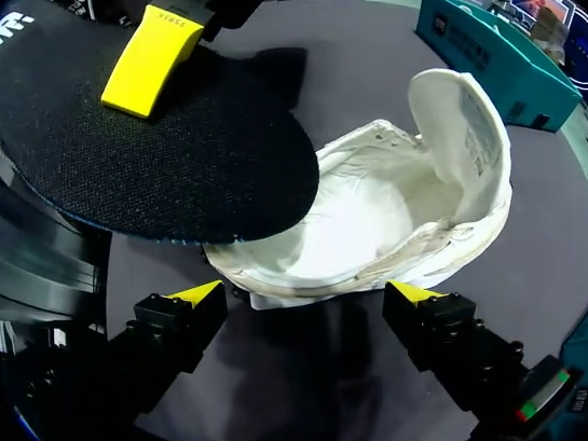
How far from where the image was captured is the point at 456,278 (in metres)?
0.182

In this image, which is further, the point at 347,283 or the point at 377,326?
the point at 377,326

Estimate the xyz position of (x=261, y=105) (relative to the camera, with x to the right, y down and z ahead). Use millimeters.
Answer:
(-14, -50, 89)

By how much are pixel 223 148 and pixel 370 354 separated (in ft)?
0.639

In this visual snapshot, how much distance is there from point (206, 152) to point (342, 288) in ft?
0.310

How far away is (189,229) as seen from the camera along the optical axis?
6.7 cm

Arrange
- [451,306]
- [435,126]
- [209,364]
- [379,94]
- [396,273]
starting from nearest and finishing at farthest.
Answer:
[451,306] → [435,126] → [396,273] → [209,364] → [379,94]

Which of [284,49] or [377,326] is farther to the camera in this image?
[284,49]

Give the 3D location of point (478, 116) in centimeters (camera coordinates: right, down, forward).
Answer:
(7.3, -3.9, 6.1)

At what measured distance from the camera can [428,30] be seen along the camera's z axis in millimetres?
329

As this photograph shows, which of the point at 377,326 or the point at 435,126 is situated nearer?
the point at 435,126

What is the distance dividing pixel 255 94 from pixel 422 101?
84 millimetres

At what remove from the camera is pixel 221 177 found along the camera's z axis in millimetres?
76

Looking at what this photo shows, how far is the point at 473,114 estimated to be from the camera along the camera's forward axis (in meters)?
0.065

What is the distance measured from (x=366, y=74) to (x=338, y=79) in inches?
2.03

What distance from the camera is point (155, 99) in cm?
6.0

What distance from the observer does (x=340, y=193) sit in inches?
6.69

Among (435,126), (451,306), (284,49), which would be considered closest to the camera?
(451,306)

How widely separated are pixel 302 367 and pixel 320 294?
101mm

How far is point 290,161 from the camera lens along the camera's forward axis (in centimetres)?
9.5

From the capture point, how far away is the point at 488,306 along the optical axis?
164 mm

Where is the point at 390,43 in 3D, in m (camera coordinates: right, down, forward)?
(0.205, -0.380, 0.351)

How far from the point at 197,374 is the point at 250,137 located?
0.719 feet
